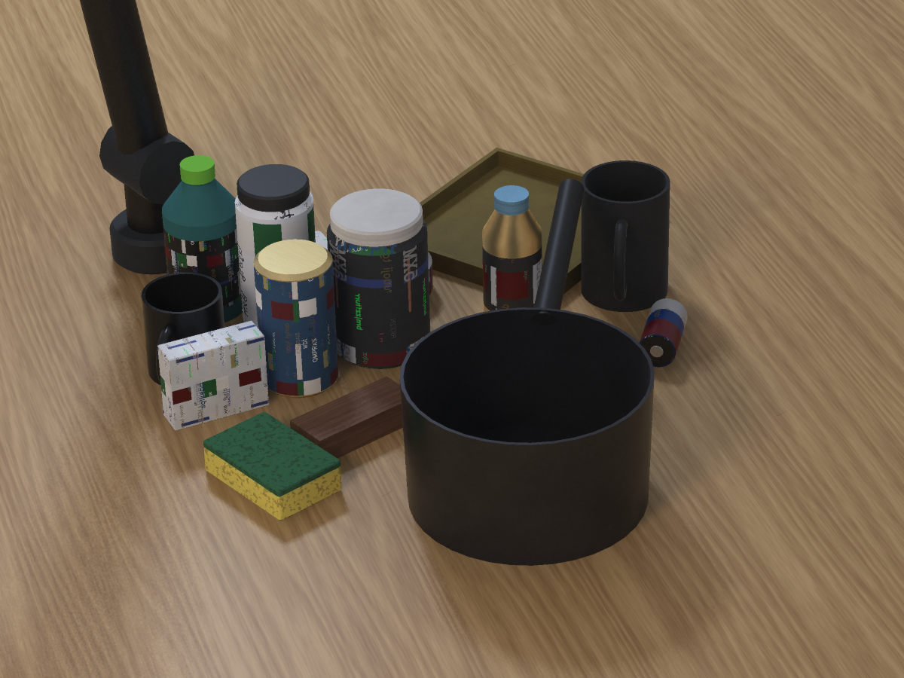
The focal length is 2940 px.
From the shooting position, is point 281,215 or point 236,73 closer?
point 281,215

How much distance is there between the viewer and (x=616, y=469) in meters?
2.270

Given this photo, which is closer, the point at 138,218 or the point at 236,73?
the point at 138,218

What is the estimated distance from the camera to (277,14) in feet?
10.283

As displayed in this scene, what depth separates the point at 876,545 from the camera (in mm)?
2300

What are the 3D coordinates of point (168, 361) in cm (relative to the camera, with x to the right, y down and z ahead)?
(-23.4, 1.8, 242.4)

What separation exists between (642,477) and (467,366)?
0.609 ft

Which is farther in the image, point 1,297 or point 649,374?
point 1,297

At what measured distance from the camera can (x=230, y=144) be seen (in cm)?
288.8

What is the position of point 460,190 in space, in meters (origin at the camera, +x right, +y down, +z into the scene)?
(0.008, -0.141, 2.788)

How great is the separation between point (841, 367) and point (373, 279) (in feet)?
1.341

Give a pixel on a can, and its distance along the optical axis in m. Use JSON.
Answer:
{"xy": [297, 316], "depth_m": 2.450}

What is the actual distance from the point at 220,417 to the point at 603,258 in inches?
14.62

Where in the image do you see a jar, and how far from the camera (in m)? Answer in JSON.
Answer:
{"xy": [379, 276], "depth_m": 2.478}

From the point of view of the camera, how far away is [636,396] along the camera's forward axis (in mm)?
2363

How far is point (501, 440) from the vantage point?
2.429 m

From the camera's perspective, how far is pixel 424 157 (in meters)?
2.857

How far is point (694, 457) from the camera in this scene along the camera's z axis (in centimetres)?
240.9

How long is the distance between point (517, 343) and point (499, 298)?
167 millimetres
